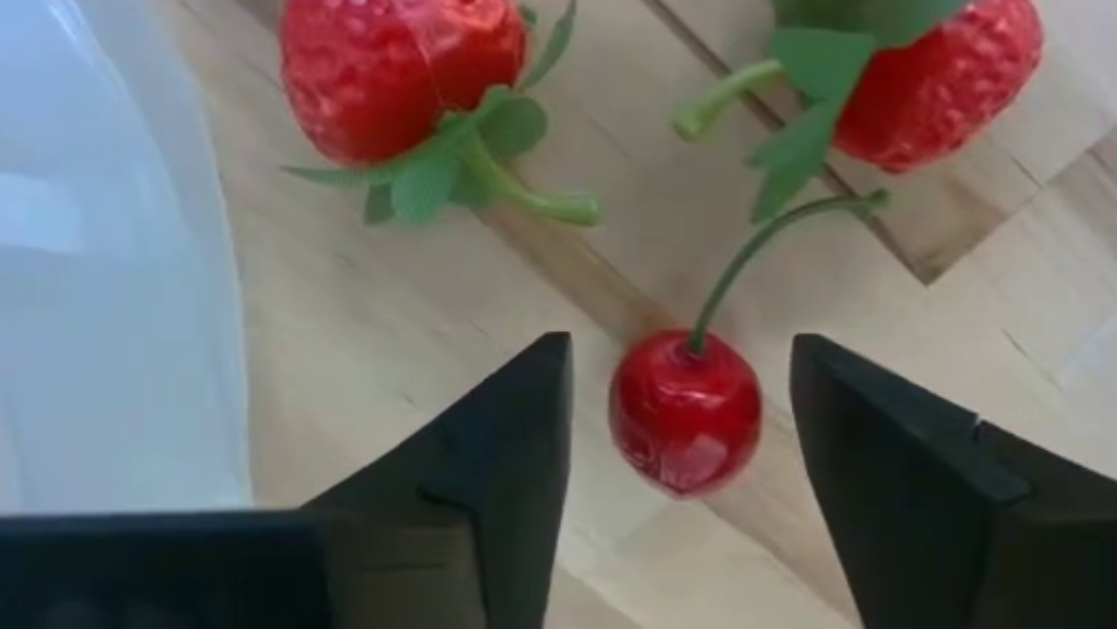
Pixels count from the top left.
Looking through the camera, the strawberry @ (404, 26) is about 7.8 cm away.
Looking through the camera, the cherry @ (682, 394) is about 10.5 cm away.
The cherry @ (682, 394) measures 2.4 cm across.
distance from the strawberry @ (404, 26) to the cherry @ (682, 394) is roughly 6.4 cm
